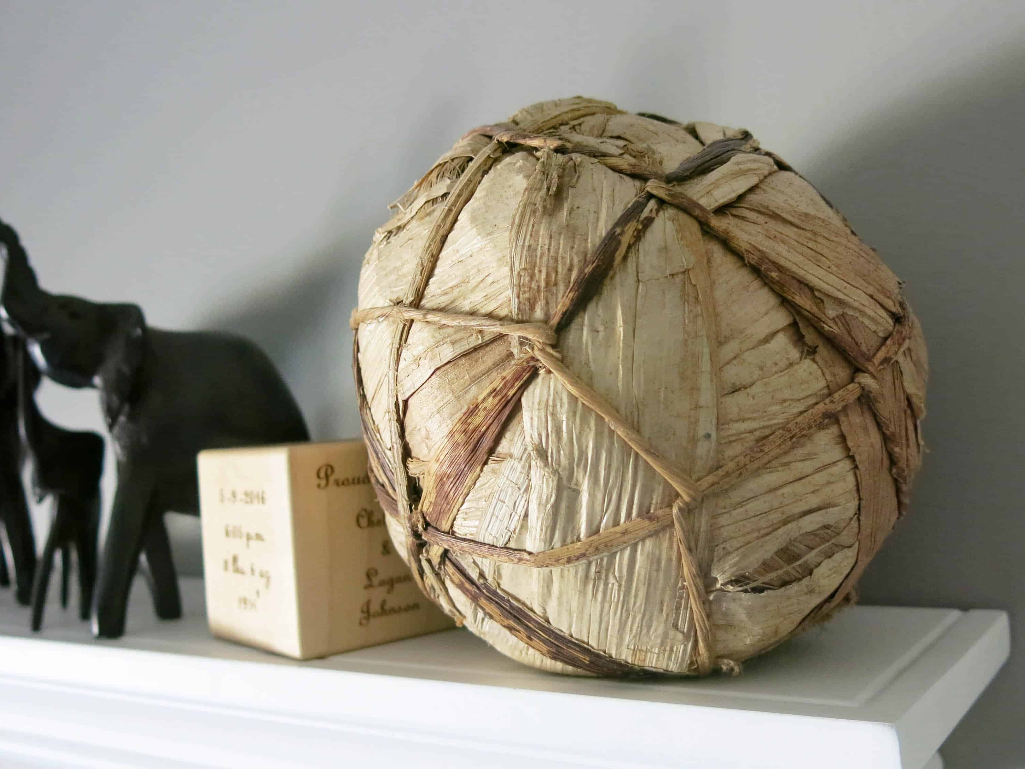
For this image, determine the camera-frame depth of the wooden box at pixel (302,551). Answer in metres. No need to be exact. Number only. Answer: 0.42
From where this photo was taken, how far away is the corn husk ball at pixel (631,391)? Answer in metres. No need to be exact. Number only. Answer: 0.33
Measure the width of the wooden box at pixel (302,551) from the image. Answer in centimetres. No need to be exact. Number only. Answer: 7
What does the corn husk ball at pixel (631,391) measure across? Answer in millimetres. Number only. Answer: 163
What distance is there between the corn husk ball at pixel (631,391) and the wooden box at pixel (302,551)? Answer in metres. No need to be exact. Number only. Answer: 0.14
